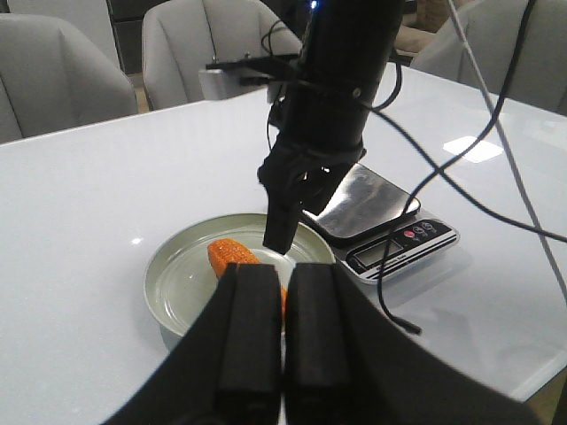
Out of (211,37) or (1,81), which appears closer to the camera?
(1,81)

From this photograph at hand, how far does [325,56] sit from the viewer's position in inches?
11.37

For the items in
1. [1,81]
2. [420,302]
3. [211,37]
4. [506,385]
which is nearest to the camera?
[506,385]

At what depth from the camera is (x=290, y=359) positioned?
0.086 m

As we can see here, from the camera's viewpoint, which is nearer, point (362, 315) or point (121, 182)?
point (362, 315)

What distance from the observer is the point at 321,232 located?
49.2cm

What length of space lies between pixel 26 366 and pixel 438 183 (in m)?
0.549

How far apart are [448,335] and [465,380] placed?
1.256 feet

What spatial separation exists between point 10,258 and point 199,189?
24.7cm

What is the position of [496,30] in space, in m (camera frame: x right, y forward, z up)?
(0.540, 1.115, 0.413)

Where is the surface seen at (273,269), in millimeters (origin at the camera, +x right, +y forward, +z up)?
(-3, 111, -20)

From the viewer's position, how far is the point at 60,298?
0.458 m

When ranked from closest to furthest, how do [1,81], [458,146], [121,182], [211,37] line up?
[121,182], [458,146], [1,81], [211,37]

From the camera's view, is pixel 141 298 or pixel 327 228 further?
pixel 327 228

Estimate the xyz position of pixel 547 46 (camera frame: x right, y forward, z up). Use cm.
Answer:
(64.6, 107.3, 35.9)

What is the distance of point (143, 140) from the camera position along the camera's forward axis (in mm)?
790

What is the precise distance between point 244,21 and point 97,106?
18.64 inches

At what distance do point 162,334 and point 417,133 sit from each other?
57.5 cm

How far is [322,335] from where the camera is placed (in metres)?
0.087

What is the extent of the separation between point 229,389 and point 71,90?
3.671 ft

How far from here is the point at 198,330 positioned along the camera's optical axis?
0.084 m

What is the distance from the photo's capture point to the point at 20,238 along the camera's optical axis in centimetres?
54.9

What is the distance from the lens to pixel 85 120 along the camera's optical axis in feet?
3.475
